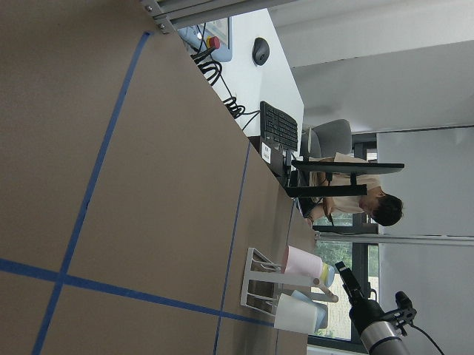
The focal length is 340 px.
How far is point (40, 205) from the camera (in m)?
0.340
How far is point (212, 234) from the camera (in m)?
0.658
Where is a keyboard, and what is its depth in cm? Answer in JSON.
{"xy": [278, 129], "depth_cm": 132.6}
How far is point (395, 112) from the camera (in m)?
2.653
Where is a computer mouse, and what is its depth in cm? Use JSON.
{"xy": [261, 52], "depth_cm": 115.4}
